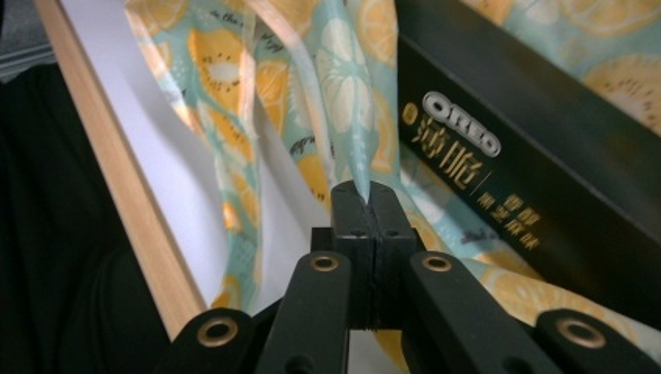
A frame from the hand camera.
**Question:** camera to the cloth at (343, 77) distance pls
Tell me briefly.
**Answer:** Depth: 10.8 centimetres.

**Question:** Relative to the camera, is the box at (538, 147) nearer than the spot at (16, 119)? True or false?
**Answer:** true

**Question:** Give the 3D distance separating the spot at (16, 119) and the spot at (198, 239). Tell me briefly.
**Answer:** Roughly 22.3 centimetres.

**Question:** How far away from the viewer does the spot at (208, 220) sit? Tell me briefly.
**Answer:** 15.5 centimetres.

